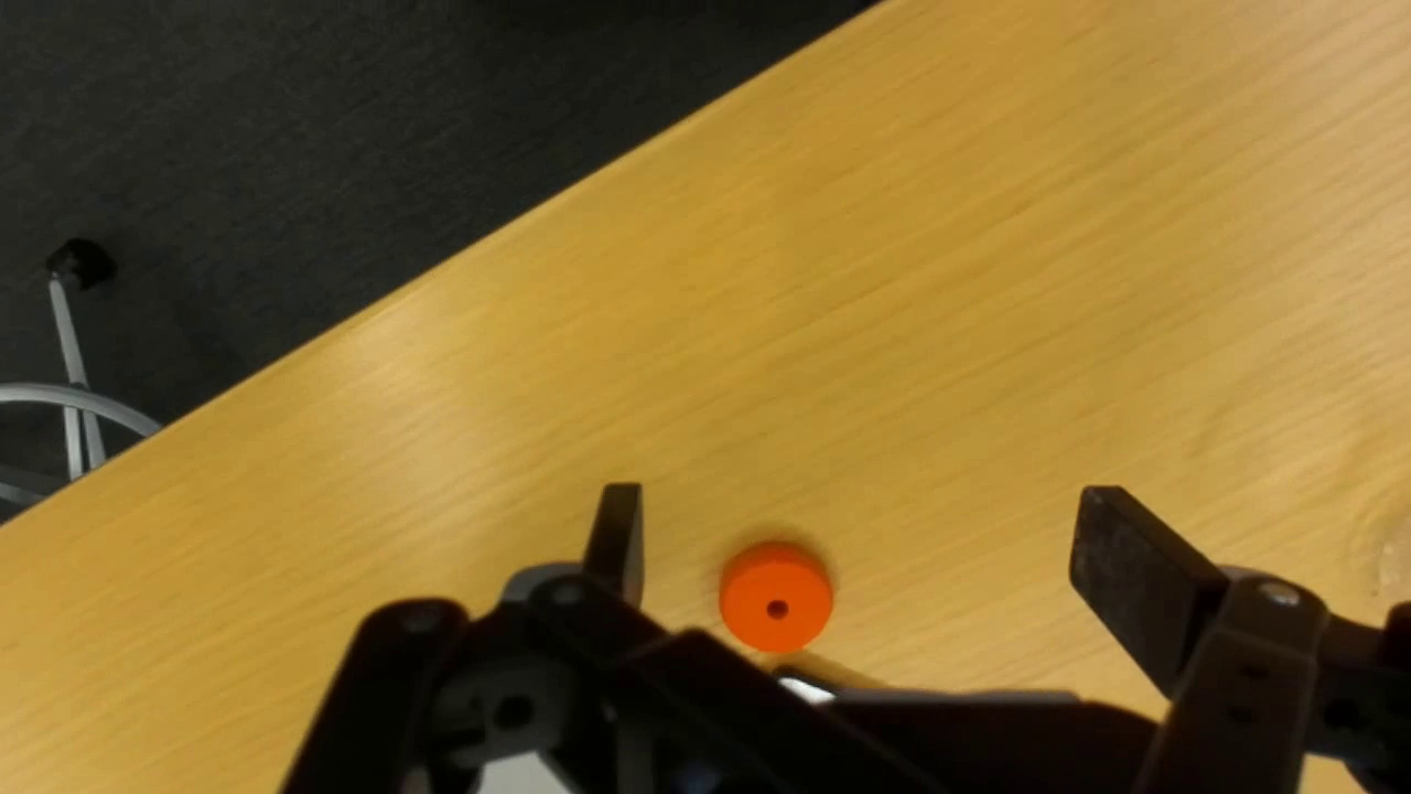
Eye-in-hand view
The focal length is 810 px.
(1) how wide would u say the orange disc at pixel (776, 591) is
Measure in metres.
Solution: 0.036 metres.
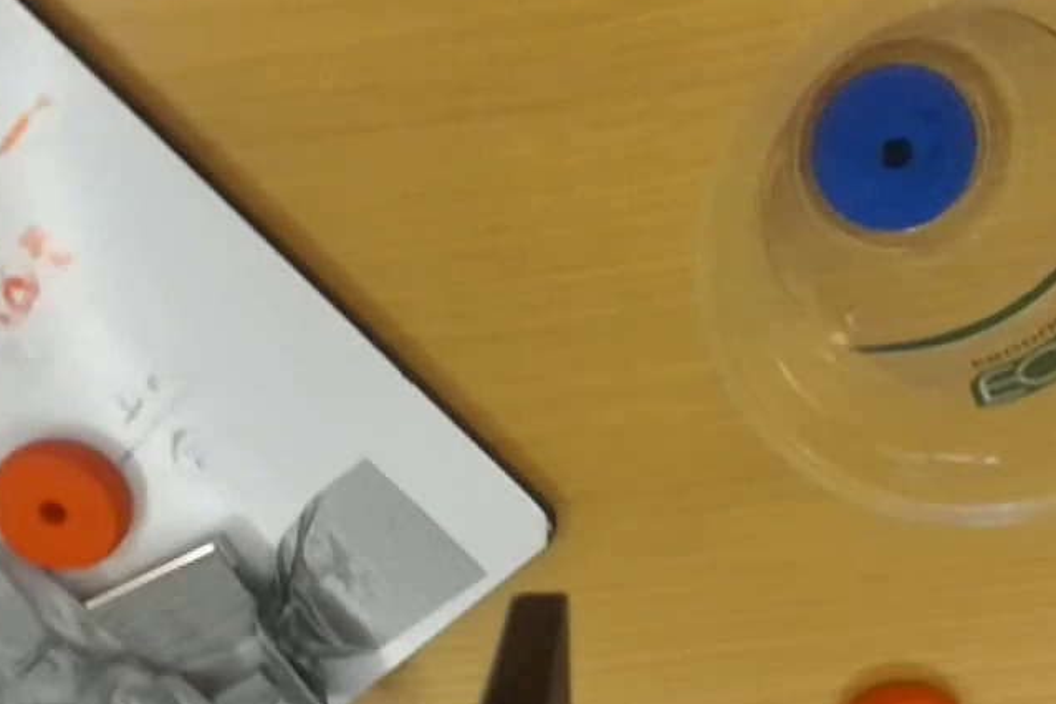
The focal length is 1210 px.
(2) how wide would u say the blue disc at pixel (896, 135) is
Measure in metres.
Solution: 0.039 metres.
